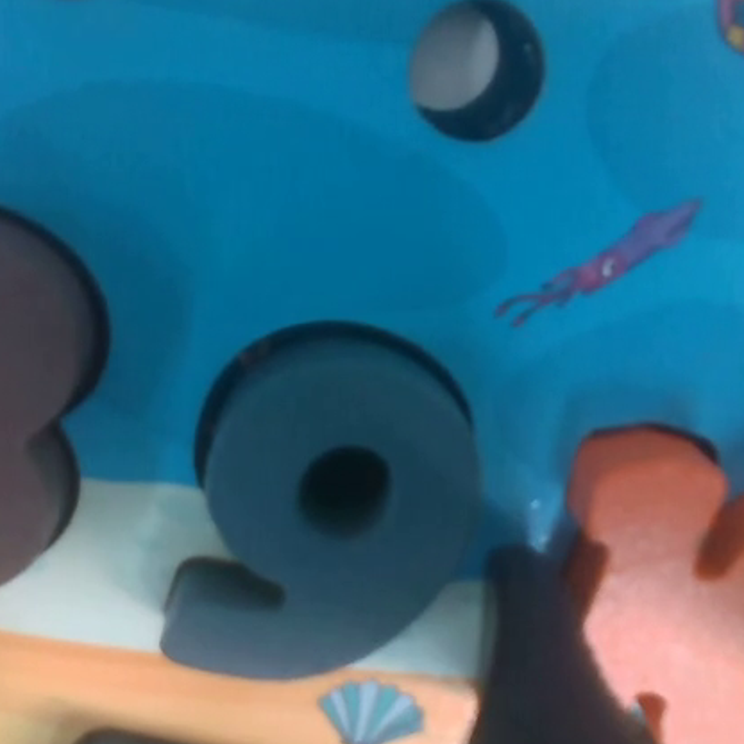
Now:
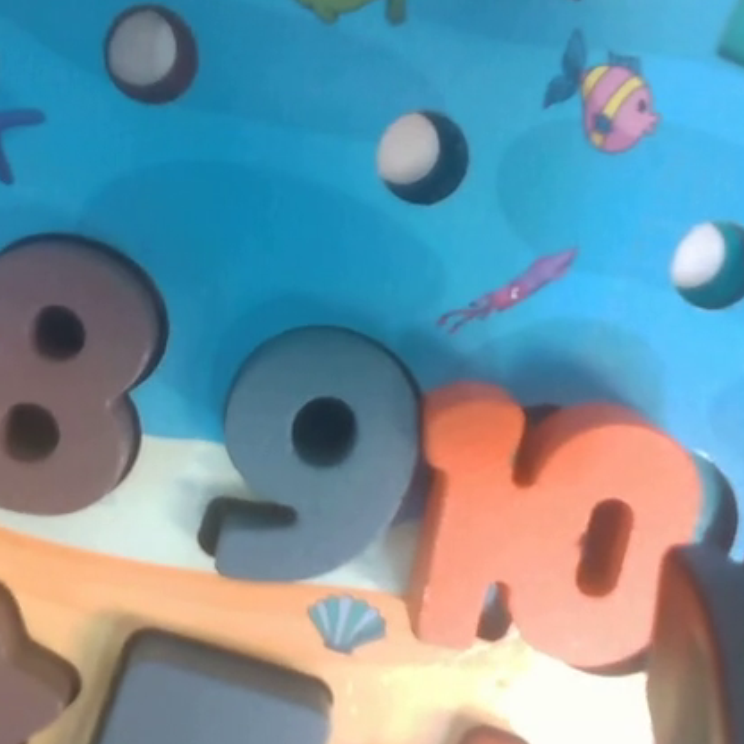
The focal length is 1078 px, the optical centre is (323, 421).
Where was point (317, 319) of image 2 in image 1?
[323, 312]
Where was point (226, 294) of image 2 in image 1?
[190, 279]
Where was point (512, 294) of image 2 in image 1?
[604, 269]
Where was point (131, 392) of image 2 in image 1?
[60, 421]
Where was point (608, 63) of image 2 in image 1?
out of view
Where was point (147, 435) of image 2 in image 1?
[88, 478]
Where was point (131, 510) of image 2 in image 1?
[71, 578]
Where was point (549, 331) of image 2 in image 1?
[657, 321]
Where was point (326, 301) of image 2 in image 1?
[335, 286]
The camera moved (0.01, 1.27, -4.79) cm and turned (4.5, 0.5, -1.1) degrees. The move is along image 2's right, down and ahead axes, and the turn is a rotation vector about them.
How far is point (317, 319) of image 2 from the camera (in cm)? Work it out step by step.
Match in image 1: (323, 312)
Lens distortion: small
With the camera's turn undone = (323, 312) rotated by (-4.5, -0.5, 1.1) degrees = (315, 397)
Disparity in y = 397 - 319 = 78 px
Pixels from centre = 397 - 421 = -24 px
Depth = (focal length * move down - pixels from centre * move ahead) / disparity = (1078 * 1.27 - (-24) * (-4.79)) / 78 = (1369.06 - 114.96) / 78 = 1254.1 / 78 = 16.1 cm
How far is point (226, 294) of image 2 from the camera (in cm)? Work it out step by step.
Match in image 1: (190, 279)
Lens distortion: small
With the camera's turn undone = (190, 279) rotated by (-4.5, -0.5, 1.1) degrees = (183, 362)
Disparity in y = 362 - 294 = 68 px
Pixels from centre = 362 - 421 = -59 px
Depth = (focal length * move down - pixels from centre * move ahead) / disparity = (1078 * 1.27 - (-59) * (-4.79)) / 68 = (1369.06 - 282.61) / 68 = 1086.45 / 68 = 16.0 cm
